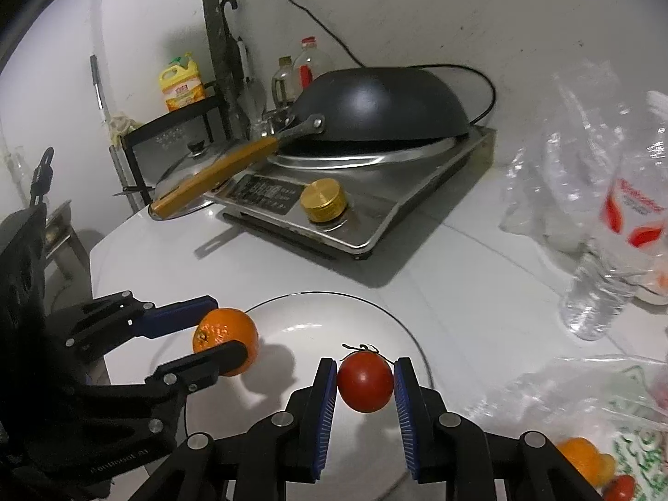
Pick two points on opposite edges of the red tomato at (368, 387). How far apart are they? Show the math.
Actual size ≈ 2.7 cm
Opposite edges: (351, 354), (379, 409)
Apparent size = sqrt((379 - 351)^2 + (409 - 354)^2) = 62 px
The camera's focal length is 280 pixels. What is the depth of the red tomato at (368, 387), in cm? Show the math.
Depth = focal length * actual size / apparent size = 280 * 2.7 / 62 = 12.2 cm
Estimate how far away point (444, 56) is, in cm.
39.7
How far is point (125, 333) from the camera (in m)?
0.129
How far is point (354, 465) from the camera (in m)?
0.156
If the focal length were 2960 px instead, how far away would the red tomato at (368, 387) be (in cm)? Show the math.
Depth = focal length * actual size / apparent size = 2960 * 2.7 / 62 = 128.9 cm
